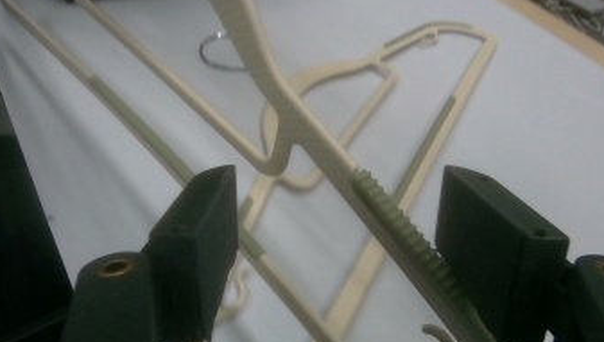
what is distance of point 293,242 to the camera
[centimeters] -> about 22.4 centimeters
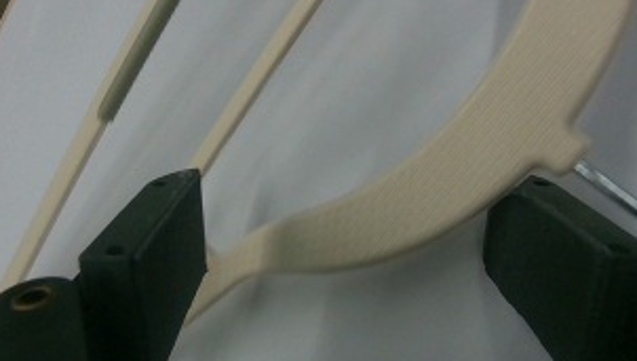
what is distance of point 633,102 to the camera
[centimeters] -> about 10.2 centimeters
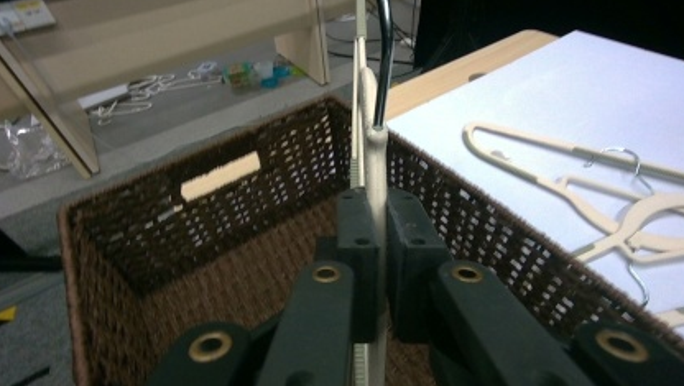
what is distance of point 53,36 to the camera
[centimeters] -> about 122.9 centimeters
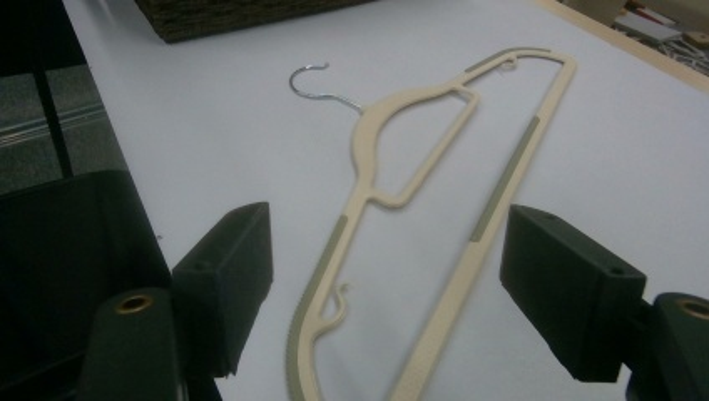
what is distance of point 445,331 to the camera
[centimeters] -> about 18.9 centimeters
